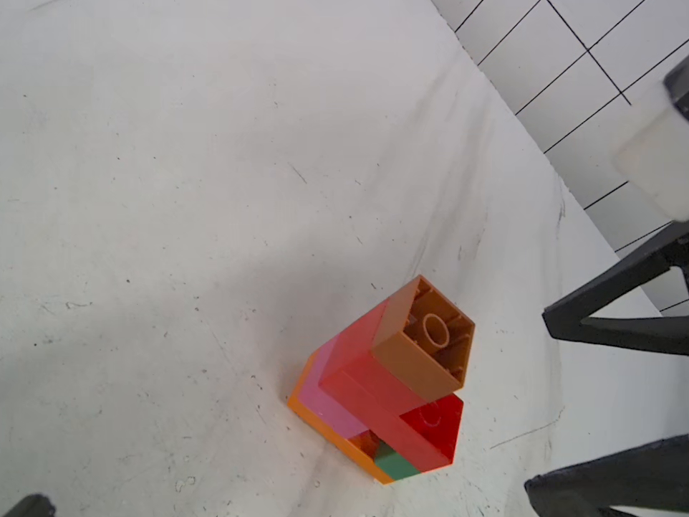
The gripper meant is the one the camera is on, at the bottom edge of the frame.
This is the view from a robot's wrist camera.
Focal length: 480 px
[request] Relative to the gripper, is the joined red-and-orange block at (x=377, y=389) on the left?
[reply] nope
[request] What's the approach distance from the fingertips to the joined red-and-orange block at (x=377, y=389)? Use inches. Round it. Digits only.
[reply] 4
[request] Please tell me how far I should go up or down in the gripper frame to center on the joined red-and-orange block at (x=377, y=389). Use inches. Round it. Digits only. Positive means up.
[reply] -2
